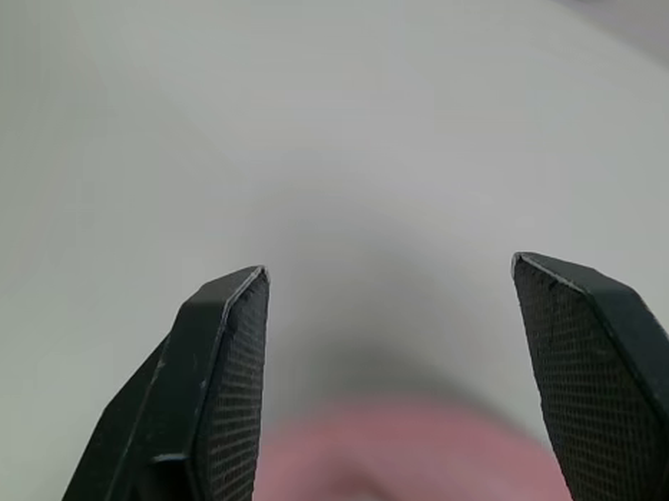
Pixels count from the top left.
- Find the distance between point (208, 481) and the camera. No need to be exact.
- Approximately 0.06 m.
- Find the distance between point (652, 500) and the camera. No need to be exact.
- Approximately 0.06 m.
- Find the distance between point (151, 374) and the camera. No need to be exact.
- Approximately 0.07 m.
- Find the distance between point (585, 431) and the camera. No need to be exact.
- Approximately 0.07 m.
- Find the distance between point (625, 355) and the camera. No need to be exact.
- Approximately 0.06 m.
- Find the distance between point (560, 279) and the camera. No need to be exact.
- Approximately 0.08 m.
